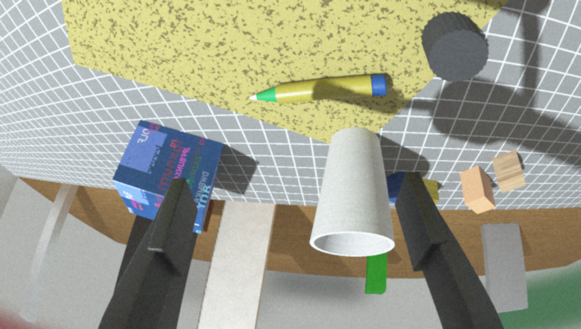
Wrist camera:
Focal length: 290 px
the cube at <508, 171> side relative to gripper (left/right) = right
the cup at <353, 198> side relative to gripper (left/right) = right
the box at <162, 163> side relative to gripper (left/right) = left
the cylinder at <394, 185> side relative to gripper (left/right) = right
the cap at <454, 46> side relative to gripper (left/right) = right
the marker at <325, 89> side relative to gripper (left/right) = right
